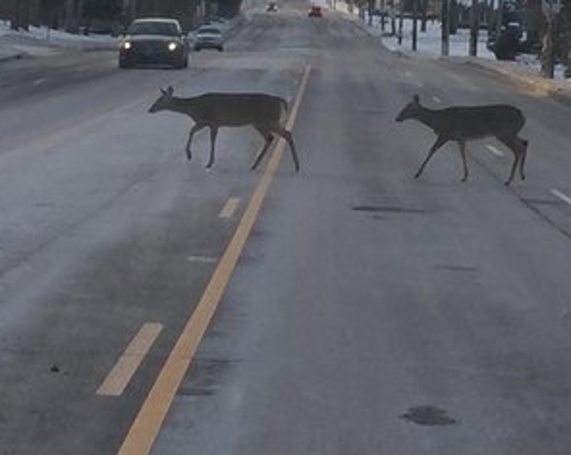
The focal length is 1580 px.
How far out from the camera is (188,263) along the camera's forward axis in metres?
12.4

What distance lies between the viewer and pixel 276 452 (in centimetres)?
687

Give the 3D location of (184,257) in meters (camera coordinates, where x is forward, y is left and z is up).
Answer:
(12.74, 0.81, -0.24)

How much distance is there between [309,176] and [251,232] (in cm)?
536

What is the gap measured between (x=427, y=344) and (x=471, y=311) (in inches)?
49.4

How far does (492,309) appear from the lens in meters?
10.7

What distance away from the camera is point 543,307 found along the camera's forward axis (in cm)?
1078

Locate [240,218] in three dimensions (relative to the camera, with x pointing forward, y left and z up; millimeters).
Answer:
(15286, 434, 84)

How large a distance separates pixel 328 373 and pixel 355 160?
1356 centimetres

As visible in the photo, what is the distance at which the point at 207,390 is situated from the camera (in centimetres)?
804

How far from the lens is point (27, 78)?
1790 inches

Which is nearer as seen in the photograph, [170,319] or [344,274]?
[170,319]

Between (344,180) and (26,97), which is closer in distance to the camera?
(344,180)

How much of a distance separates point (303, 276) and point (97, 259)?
67.2 inches

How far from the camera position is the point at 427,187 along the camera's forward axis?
18773mm

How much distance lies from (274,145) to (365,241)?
391 inches

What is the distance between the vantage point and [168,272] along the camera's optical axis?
11934 mm

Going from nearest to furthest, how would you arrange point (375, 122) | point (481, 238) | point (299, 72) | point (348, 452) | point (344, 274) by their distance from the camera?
point (348, 452)
point (344, 274)
point (481, 238)
point (375, 122)
point (299, 72)

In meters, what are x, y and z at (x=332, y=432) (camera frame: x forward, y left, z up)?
(7.22, -0.22, -0.94)

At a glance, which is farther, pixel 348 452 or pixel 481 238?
pixel 481 238

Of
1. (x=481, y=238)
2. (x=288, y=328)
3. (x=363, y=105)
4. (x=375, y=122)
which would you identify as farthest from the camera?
(x=363, y=105)

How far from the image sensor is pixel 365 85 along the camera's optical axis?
44.8 meters

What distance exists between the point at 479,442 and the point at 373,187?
455 inches
